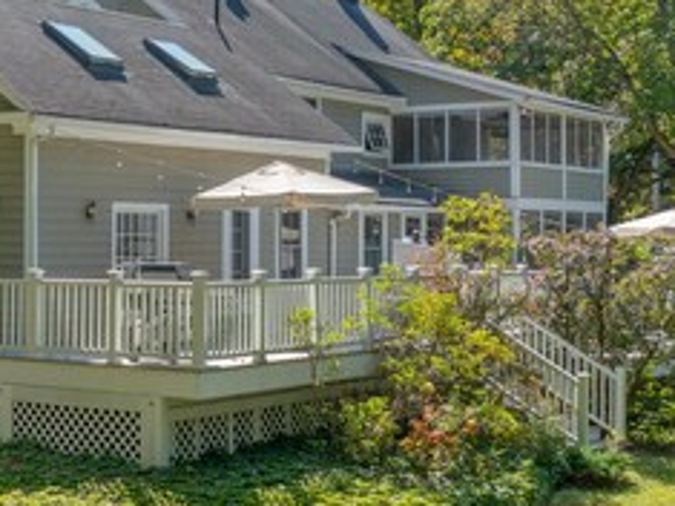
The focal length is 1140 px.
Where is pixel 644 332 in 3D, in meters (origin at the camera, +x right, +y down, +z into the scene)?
(3.94, 1.03, 14.94)

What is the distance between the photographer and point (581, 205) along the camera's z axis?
29.6 metres

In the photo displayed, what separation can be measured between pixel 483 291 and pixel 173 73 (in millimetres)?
6760

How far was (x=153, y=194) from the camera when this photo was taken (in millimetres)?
16338

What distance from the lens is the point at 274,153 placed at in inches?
713

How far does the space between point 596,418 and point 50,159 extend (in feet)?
25.2

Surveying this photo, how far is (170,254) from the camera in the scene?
54.9 feet

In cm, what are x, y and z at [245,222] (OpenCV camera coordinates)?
(-149, -48, 1819)

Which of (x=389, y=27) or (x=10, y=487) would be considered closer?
(x=10, y=487)

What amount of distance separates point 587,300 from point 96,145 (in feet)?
22.5

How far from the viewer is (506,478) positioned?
11.4m

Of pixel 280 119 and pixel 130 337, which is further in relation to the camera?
pixel 280 119

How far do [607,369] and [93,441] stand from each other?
6.28m

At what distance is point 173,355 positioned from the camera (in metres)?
11.6

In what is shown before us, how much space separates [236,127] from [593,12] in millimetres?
17617

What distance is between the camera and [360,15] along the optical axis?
32.5m

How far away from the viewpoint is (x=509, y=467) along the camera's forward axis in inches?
466

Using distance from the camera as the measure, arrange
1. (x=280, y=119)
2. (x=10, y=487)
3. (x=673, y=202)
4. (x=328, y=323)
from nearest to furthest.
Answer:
(x=10, y=487)
(x=328, y=323)
(x=280, y=119)
(x=673, y=202)

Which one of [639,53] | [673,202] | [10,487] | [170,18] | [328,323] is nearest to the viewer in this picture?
[10,487]

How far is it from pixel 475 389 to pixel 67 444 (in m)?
4.61

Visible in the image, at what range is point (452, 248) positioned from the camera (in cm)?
1415

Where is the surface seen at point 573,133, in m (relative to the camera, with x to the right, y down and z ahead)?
(5.94, -3.02, 29.42)
